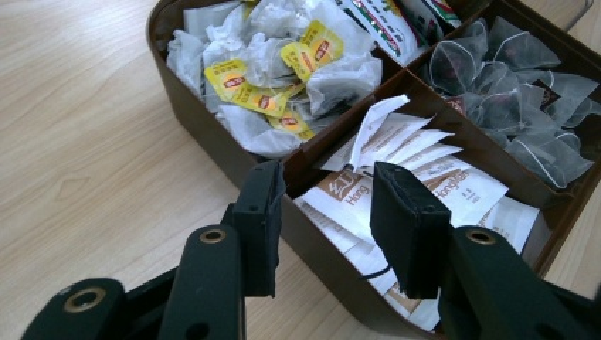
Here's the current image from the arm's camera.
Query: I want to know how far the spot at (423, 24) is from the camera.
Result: About 9.7 in.
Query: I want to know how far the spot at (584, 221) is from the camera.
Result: About 9.5 in.
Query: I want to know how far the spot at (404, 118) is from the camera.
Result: About 8.6 in.
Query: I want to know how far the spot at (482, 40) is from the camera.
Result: About 9.3 in.
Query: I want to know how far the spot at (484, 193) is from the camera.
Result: About 7.3 in.
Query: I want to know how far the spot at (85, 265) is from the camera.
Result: About 6.8 in.
